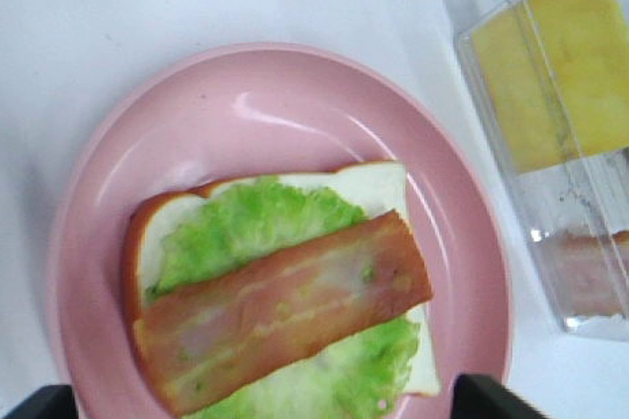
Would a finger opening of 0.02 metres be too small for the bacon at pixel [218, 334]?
yes
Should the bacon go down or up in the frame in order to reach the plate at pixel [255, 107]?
up
